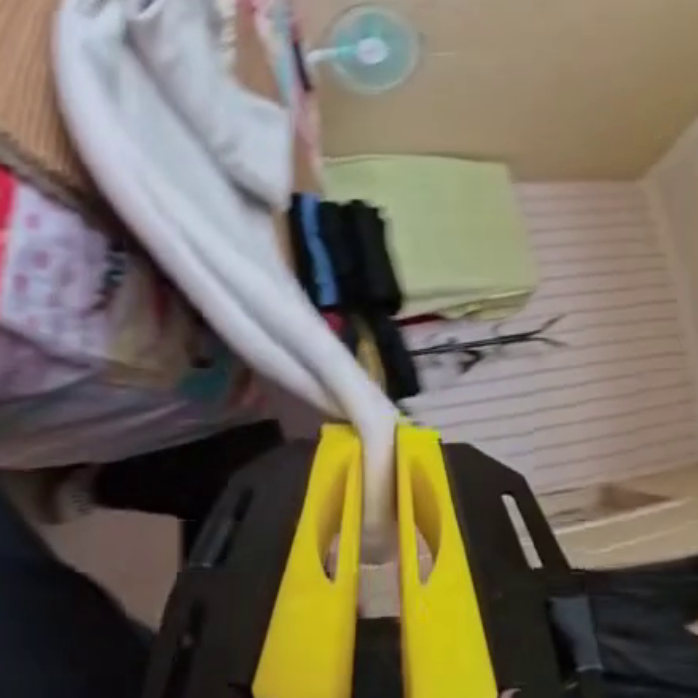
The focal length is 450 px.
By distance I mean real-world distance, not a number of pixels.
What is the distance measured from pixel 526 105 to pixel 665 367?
1.75m

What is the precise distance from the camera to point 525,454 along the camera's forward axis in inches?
95.69

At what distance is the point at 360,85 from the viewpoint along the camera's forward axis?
4.989 ft

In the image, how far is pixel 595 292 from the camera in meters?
2.51

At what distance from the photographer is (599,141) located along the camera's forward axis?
2.25 metres

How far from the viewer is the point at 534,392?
2.48 metres

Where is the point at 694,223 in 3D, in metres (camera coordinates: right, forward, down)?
(2.009, 2.154, -0.846)

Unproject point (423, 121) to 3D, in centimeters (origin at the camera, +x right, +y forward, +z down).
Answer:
(35.3, 215.9, -117.6)

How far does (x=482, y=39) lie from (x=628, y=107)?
950 mm

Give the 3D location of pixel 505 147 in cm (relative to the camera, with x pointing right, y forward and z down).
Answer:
(86.0, 236.4, -118.1)

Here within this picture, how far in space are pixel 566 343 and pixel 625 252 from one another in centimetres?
75.6

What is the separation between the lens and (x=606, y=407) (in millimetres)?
2393

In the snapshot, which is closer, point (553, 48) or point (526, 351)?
point (553, 48)

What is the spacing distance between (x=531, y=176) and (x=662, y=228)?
0.95m

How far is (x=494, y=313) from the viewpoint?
2502 mm

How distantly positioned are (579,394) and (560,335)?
1.220 feet

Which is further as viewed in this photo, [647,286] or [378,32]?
[647,286]

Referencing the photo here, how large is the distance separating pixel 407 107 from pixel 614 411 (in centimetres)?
205.3

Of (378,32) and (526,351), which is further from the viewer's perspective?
(526,351)

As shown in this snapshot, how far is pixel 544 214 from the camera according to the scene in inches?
103.74

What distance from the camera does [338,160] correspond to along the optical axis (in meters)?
2.31
